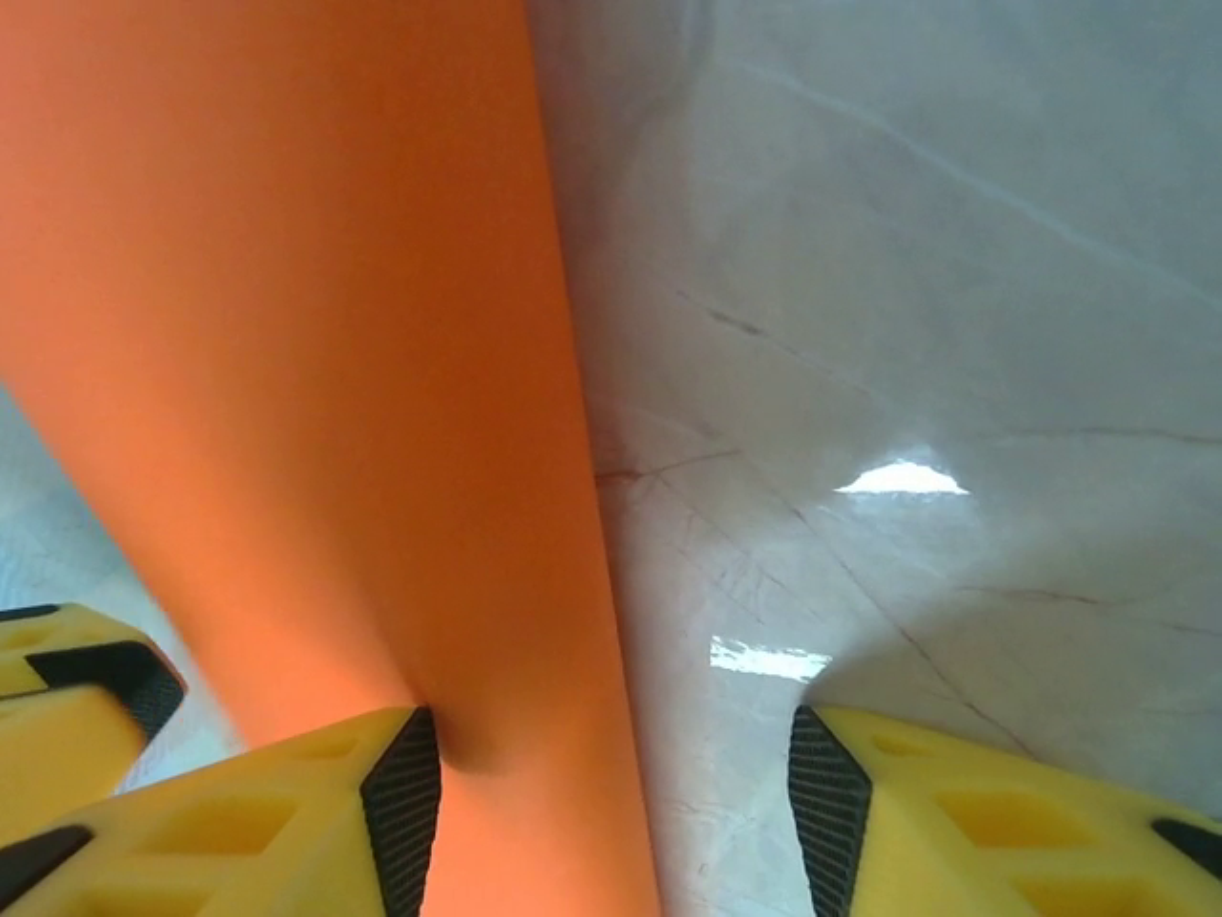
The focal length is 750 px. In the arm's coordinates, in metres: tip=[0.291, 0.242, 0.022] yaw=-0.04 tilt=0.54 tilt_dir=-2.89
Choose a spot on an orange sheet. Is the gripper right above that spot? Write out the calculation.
Orange sheet: at (287, 344)
Spot straight below the gripper: (660, 673)
Gap right in the picture ≈ -0.047 m
Gap up in the picture ≈ 0.042 m
Picture right, in the arm's axes = (cos(yaw), sin(yaw)) = (cos(-0.04), sin(-0.04)) = (0.999, -0.040)
Picture up, in the arm's axes = (-sin(yaw), cos(yaw)) = (0.040, 0.999)
Move = gap right × picture right + gap up × picture up = -0.047 × (0.999, -0.040) + 0.042 × (0.040, 0.999) = (-0.045, 0.044) m
New position = tip + move = (0.291, 0.242) + (-0.045, 0.044) = (0.246, 0.286) m
Distance to move = √((-0.045)² + 0.044²) = 0.063 m
Lined up (within 0.02 m)? 0.063 ≥ 0.02, so no
